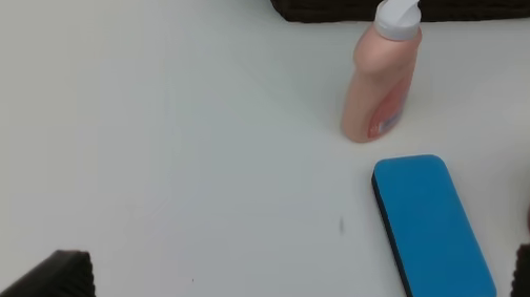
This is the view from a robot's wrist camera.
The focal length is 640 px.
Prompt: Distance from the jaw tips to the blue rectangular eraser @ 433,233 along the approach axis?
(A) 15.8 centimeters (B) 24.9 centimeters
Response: B

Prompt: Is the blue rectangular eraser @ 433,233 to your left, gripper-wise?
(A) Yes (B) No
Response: B

